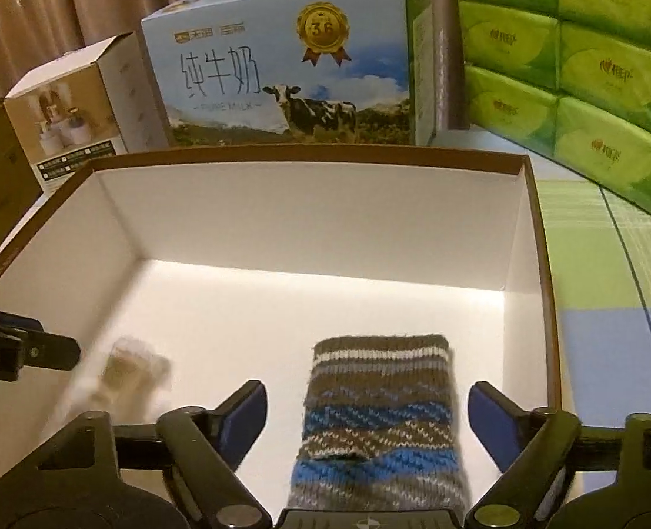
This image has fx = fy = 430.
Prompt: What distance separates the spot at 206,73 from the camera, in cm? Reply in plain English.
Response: From the lens, the spot at 206,73 is about 37.1cm away.

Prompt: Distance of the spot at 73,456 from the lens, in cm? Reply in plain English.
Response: The spot at 73,456 sits 7.1cm from the camera.

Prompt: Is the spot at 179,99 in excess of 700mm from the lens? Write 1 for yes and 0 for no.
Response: 0

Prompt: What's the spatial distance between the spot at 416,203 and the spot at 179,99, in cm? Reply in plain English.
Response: In the real scene, the spot at 416,203 and the spot at 179,99 are separated by 27.6cm, point to point.

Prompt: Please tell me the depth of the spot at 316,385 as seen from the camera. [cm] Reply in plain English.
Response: The z-distance from the camera to the spot at 316,385 is 24.2cm.

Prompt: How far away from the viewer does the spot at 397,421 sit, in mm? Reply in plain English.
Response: Looking through the camera, the spot at 397,421 is about 216mm away.

